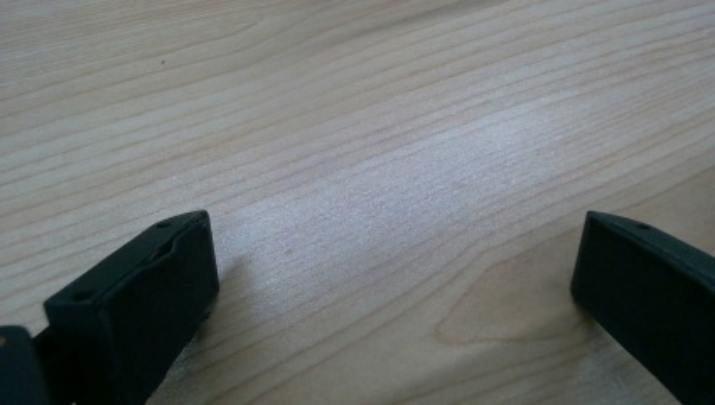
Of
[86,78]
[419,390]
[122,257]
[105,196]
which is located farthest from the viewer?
[86,78]

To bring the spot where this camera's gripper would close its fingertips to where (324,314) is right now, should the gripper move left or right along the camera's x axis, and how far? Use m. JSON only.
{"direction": "left", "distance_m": 0.018}

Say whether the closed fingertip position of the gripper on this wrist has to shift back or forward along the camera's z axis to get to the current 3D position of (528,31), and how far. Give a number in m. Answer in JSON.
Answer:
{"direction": "forward", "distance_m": 0.027}

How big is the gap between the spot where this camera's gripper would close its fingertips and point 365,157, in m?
0.023

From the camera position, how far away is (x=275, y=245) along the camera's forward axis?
10.3cm

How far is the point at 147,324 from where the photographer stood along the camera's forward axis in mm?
64

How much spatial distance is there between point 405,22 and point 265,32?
0.054 meters

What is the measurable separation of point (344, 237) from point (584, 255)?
59 mm

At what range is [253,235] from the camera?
0.104 metres

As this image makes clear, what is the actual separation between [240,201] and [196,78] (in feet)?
0.177

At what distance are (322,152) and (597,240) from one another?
7.7cm

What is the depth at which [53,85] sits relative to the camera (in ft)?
0.422

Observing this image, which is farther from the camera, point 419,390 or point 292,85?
point 292,85

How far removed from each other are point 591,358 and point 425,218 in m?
0.054

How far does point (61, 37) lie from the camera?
0.139 meters

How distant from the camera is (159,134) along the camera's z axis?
12.0cm

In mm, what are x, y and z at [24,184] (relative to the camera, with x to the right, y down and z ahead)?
(-102, -6, 111)

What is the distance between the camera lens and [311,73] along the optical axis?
0.431ft

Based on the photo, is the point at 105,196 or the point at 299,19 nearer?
the point at 105,196

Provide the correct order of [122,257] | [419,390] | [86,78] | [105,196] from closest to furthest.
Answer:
[122,257]
[419,390]
[105,196]
[86,78]

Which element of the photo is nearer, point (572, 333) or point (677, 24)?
point (572, 333)

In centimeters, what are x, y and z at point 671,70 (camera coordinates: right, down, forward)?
(11.4, -4.8, 13.2)

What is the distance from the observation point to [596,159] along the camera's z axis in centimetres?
11.6

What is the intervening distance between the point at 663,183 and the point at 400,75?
0.090 metres

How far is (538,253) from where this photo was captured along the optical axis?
102mm

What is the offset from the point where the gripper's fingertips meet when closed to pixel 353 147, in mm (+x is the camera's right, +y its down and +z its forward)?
(-11, -25, 4)

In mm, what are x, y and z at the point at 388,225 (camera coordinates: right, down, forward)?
(9, 6, 106)
